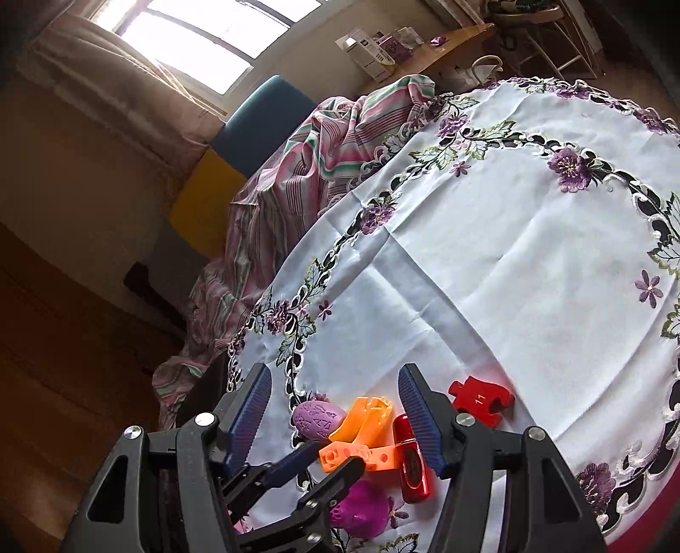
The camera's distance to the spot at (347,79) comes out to 34.0 inches.
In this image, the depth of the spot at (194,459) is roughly 2.1 inches.
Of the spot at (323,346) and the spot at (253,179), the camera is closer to the spot at (323,346).
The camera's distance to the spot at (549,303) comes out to 5.8 inches.
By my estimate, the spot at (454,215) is 10.1 inches from the camera.
